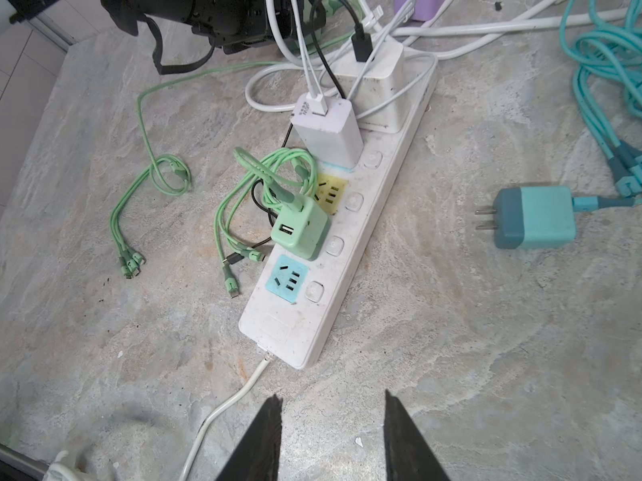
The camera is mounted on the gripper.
- If the arm jogs its gripper a bit to the left in the camera image, does that move it toward or away from the teal plug at x=537, y=217?
- away from
- If the white power strip at x=289, y=329 drifted to the left in the image, would it gain clearance from the teal plug at x=537, y=217?
- yes
